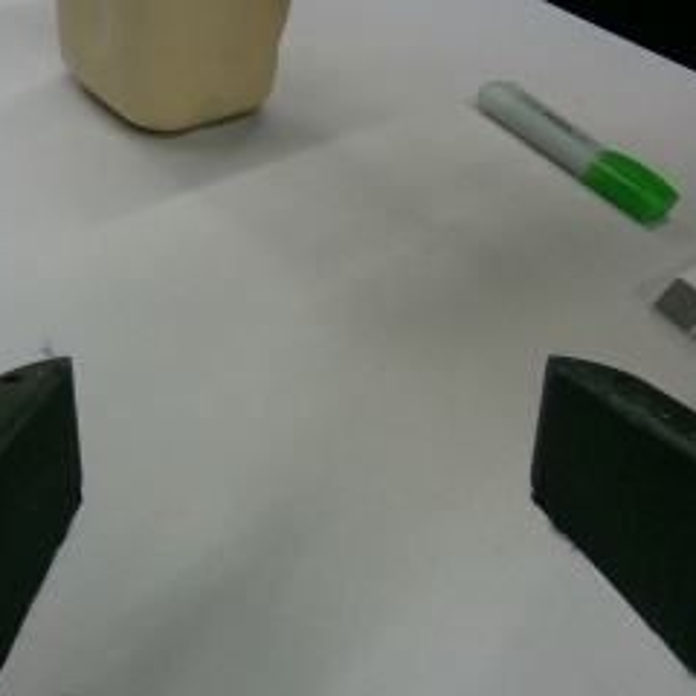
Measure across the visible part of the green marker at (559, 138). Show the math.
Physical span ≈ 12.1 cm
Edges: (482, 87), (668, 211)
Span in pixels = √((668 - 482)² + (211 - 87)²) = 224 px
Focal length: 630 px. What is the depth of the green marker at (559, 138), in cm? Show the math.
Depth = focal length × physical span / span in pixels = 630 × 12.1 / 224 = 34.0 cm
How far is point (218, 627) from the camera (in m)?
0.146
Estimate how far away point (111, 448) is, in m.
0.173
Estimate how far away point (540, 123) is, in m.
0.338
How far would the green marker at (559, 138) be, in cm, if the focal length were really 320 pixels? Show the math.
Depth = focal length × physical span / span in pixels = 320 × 12.1 / 224 = 17.3 cm
